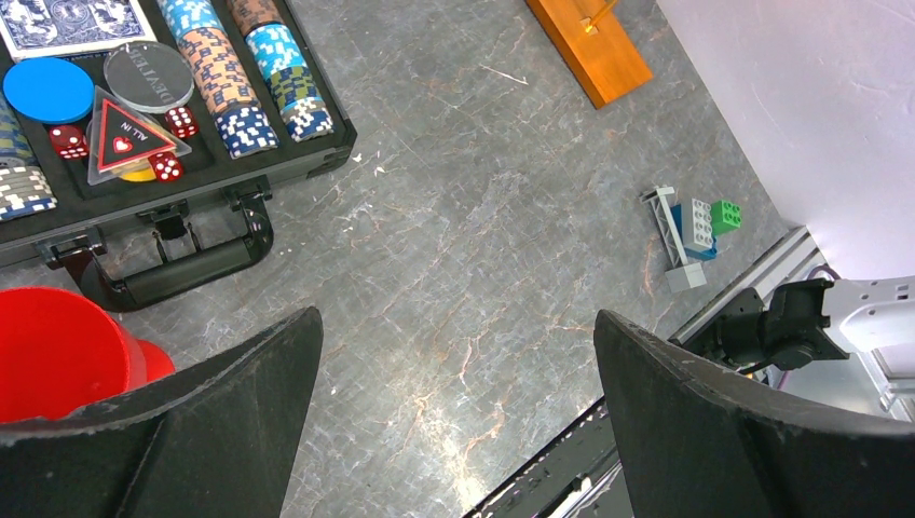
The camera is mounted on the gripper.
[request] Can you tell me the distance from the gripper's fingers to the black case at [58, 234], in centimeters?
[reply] I estimate 31.6 cm.
